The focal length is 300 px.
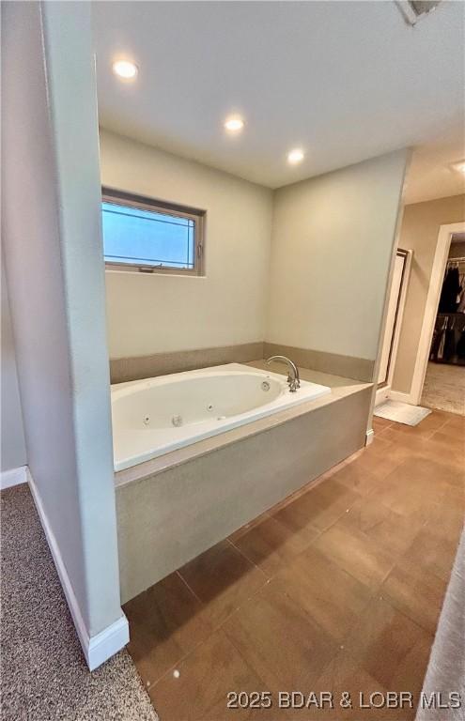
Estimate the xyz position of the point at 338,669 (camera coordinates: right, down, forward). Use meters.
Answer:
(0.37, 1.08, 1.04)

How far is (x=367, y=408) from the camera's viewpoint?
2523 millimetres

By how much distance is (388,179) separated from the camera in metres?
2.19

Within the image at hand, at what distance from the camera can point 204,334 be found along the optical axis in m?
2.72

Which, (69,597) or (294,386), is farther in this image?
(294,386)

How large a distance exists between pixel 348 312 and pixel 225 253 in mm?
1201

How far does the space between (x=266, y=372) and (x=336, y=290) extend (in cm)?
95

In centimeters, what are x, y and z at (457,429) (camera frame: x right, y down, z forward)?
(228, 70, 301)

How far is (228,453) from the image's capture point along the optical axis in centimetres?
145

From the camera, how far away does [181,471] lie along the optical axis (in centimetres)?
127

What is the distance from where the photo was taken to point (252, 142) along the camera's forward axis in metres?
2.03

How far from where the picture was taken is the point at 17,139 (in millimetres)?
962

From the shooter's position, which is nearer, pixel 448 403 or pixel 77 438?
pixel 77 438

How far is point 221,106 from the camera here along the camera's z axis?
1.64 m

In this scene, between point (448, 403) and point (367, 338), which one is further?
point (448, 403)

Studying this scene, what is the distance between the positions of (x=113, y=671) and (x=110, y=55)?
2.41m

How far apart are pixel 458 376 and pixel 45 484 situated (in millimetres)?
5954

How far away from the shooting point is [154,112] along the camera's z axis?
1711 millimetres

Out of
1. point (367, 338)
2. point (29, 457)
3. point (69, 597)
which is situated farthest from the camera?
point (367, 338)

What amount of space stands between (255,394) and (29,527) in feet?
5.61

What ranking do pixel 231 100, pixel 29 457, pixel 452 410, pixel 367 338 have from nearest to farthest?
1. pixel 231 100
2. pixel 29 457
3. pixel 367 338
4. pixel 452 410

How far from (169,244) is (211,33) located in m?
1.39

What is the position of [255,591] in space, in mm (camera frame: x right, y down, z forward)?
(99, 1014, 1302)
